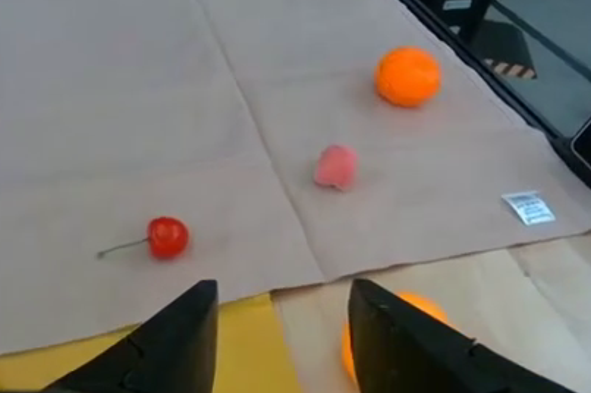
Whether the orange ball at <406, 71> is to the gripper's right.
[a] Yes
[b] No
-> [a] Yes
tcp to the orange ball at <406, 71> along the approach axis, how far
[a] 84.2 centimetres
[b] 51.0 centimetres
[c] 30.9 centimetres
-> [c] 30.9 centimetres
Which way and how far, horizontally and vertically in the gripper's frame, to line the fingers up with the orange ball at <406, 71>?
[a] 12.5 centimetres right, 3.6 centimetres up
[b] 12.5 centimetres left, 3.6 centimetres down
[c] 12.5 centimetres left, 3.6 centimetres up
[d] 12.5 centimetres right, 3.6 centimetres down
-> [a] 12.5 centimetres right, 3.6 centimetres up
